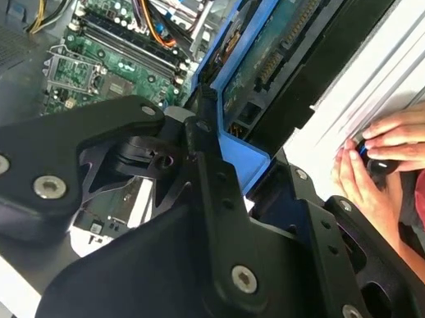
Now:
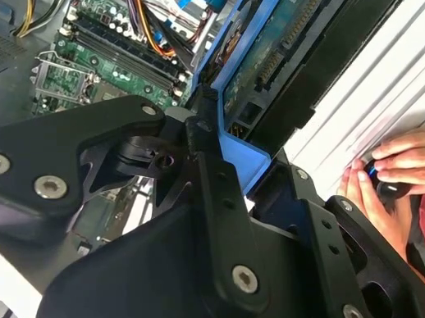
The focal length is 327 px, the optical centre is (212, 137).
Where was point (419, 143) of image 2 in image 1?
[405, 121]
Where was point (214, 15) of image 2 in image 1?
[209, 4]
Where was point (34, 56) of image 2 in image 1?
[45, 50]
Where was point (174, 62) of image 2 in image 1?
[175, 52]
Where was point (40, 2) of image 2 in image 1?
[50, 0]
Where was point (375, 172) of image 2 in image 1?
[365, 151]
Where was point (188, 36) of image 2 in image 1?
[187, 27]
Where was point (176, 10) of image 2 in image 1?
[176, 3]
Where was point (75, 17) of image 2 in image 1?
[83, 13]
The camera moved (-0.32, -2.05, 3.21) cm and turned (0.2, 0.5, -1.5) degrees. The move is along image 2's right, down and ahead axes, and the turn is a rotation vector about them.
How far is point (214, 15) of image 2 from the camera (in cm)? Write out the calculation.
Match in image 1: (209, 4)
Lens distortion: small
Corrected for the turn = (209, 4) rotated by (-0.2, -0.5, 1.5) degrees = (210, 5)
Shift in y = 5 - 15 = -10 px
Pixels from centre = 5 - 137 = -132 px
Depth = (focal length * move down - pixels from centre * move ahead) / shift = (327 * (-2.05) - (-132) * 3.21) / (-10) = (-670.35 - (-423.72)) / (-10) = -246.63 / (-10) = 24.7 cm
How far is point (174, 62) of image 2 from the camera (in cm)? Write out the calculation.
Match in image 1: (175, 52)
Lens distortion: small
Corrected for the turn = (175, 52) rotated by (-0.2, -0.5, 1.5) degrees = (174, 52)
Shift in y = 52 - 62 = -10 px
Pixels from centre = 52 - 137 = -85 px
Depth = (focal length * move down - pixels from centre * move ahead) / shift = (327 * (-2.05) - (-85) * 3.21) / (-10) = (-670.35 - (-272.85)) / (-10) = -397.5 / (-10) = 39.8 cm
